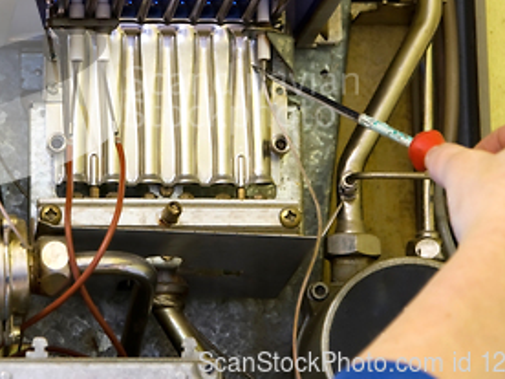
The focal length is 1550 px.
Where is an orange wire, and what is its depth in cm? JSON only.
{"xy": [99, 255], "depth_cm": 84.5}
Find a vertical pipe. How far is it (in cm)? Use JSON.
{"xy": [407, 48], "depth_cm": 96.8}
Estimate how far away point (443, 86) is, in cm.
100.3
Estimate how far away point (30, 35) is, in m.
0.991
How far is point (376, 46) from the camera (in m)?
1.054
